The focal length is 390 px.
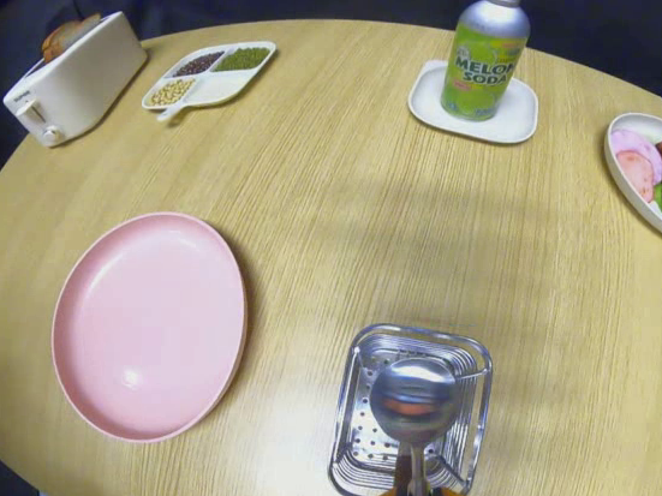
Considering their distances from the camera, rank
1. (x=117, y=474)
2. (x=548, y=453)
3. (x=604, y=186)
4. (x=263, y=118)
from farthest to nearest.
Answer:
(x=263, y=118)
(x=604, y=186)
(x=117, y=474)
(x=548, y=453)

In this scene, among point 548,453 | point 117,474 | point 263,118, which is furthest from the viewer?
point 263,118

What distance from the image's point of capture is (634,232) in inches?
11.99

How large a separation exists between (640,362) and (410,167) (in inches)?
11.56

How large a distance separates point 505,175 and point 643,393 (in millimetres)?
265

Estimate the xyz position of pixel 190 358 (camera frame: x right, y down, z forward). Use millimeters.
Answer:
(-117, 94, 293)

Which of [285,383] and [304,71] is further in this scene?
[304,71]

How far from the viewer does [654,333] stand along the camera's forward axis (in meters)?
0.256

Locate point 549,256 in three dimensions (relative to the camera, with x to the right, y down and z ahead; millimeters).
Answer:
(187, 1, 304)

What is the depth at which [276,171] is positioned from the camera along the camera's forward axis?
1.237 ft

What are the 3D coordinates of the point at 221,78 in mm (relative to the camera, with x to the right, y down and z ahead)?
(-148, -251, 443)

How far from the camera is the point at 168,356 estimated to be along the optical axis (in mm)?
298

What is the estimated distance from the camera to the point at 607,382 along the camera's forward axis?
0.801ft

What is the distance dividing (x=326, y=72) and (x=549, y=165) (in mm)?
289

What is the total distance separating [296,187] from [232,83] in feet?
0.684

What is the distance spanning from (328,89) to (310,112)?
4.8 cm

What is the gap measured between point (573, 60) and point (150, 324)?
0.683 m

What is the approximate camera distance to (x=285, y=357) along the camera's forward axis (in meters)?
0.290

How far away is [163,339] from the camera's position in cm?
30.5

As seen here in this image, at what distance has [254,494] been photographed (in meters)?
0.239

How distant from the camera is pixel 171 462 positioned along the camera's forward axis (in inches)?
10.08

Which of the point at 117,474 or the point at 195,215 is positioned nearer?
the point at 117,474

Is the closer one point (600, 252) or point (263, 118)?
point (600, 252)
